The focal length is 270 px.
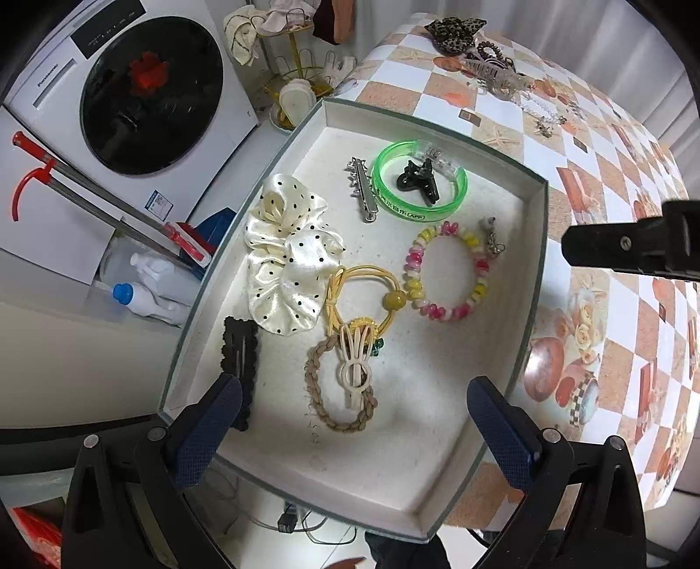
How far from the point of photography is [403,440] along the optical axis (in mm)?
165

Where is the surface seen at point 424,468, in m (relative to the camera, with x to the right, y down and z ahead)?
(0.051, 0.121, 0.161)

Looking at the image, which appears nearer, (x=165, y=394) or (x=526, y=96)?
(x=165, y=394)

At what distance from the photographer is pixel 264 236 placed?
0.173m

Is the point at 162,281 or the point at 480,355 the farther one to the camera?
the point at 162,281

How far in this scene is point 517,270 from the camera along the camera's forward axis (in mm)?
184

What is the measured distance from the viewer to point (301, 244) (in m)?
0.153

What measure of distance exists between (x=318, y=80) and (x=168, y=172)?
0.676 metres

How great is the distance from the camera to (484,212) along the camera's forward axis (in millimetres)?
197

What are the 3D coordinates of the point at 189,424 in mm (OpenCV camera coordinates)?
(-52, 39, 67)

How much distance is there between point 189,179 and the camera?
72.5cm

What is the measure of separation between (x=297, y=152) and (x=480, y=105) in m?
0.223

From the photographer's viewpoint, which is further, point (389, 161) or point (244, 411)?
point (389, 161)

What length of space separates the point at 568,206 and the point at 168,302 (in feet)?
3.071

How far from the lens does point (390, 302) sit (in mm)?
179

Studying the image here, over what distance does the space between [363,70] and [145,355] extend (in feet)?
2.443

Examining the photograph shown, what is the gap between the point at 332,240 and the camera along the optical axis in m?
0.166
